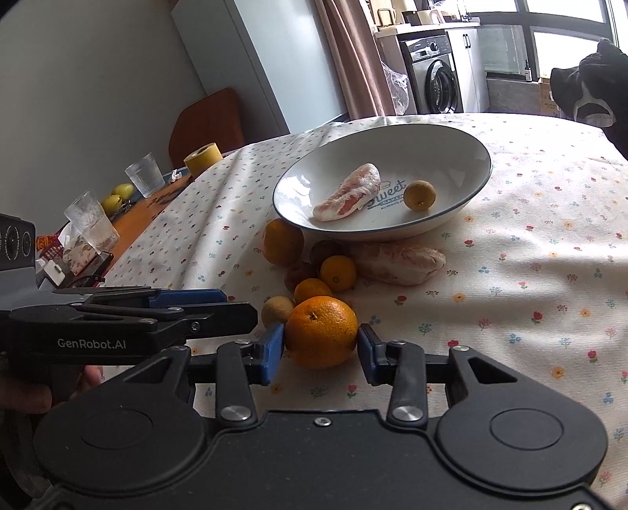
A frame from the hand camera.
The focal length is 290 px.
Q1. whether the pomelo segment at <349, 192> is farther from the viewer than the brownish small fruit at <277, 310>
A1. yes

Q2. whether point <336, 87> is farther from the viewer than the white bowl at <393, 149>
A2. yes

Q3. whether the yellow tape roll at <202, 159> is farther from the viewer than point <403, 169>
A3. yes

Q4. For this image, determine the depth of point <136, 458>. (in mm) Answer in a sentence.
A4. The camera sees point <136, 458> at a depth of 36mm.

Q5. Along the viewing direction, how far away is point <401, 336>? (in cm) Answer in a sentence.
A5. Measured from the camera, point <401, 336> is 17cm away.

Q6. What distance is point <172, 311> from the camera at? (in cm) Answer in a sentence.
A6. Point <172, 311> sits 13cm from the camera.

